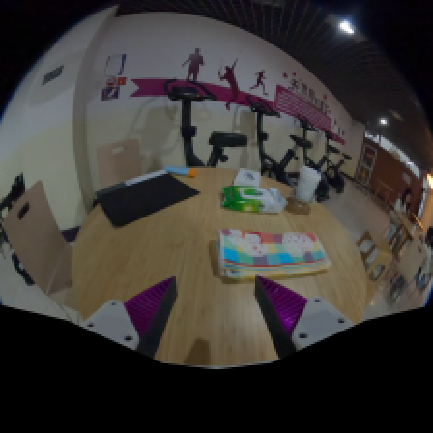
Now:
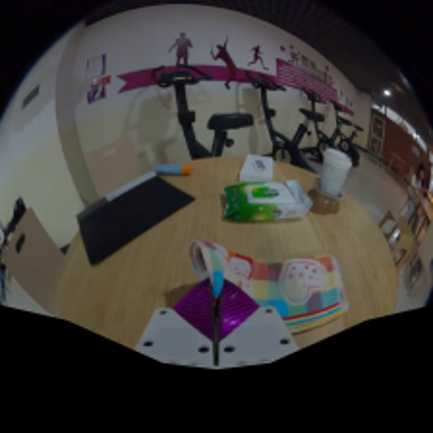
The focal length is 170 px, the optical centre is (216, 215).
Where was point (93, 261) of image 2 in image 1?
[116, 225]
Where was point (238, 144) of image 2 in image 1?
[231, 161]
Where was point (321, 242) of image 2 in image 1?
[293, 229]
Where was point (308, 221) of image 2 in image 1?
[284, 216]
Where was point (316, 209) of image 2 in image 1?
[291, 210]
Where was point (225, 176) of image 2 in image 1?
[222, 182]
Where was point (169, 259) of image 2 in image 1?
[182, 227]
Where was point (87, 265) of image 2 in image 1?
[110, 227]
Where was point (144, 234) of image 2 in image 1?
[161, 211]
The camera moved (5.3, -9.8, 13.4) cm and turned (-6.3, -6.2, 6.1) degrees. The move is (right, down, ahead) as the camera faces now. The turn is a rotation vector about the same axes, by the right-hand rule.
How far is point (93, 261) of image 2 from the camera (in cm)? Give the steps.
Match in image 1: (116, 225)
Lens distortion: too large to triangulate
Depth ~ 29.4 cm
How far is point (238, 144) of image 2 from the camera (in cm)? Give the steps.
Match in image 1: (231, 161)
Lens distortion: too large to triangulate
Depth ~ 227.9 cm
